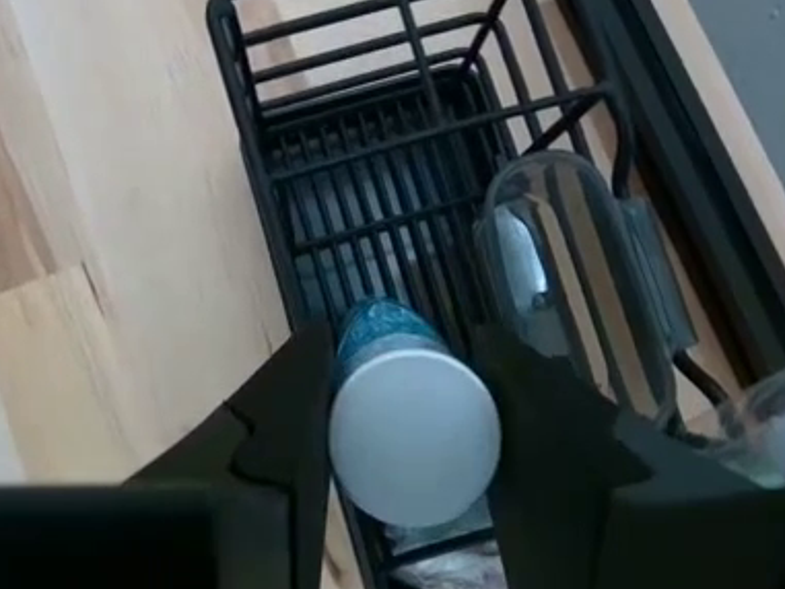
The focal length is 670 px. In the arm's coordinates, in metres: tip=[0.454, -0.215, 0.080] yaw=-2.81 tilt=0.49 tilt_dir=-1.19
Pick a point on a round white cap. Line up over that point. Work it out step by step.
Round white cap: pixel (415, 435)
Going straight down, the gripper lands at: (402, 351)
Error right in the image ≈ 0.000 m
Error up in the image ≈ -0.009 m
Image right, in the arm's axes = (cos(yaw), sin(yaw)) = (cos(-2.81), sin(-2.81)) = (-0.946, -0.326)
Image up, in the arm's axes = (-sin(yaw), cos(yaw)) = (0.326, -0.946)
Move = error right × image right + error up × image up = 0.000 × (-0.946, -0.326) + (-0.009) × (0.326, -0.946) = (-0.003, 0.009) m
Target = tip + move = (0.454, -0.215) + (-0.003, 0.009) = (0.451, -0.206) m
Length of the move = √((-0.003)² + 0.009²) = 0.009 m
Already lined up (within 0.02 m)? 0.009 < 0.02, so yes
